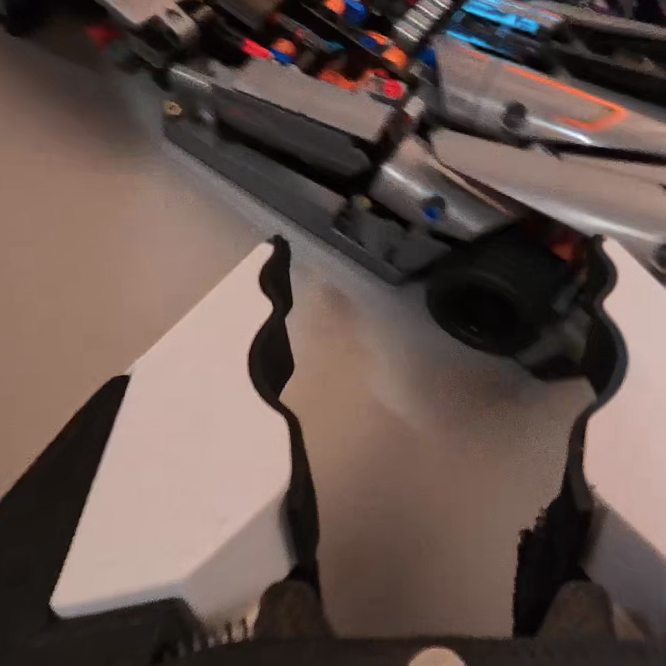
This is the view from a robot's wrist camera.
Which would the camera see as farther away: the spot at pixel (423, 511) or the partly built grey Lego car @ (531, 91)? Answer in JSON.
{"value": "spot at pixel (423, 511)"}
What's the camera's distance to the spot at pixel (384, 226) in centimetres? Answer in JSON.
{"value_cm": 18.5}
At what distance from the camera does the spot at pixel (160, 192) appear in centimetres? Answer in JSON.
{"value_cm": 20.6}
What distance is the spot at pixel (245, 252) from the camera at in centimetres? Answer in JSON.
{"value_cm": 20.4}
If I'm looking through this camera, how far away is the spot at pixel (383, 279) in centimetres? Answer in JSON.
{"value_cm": 20.6}
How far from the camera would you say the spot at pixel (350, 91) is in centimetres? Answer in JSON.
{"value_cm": 16.6}
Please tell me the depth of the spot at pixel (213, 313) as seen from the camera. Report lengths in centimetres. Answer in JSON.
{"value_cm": 10.9}
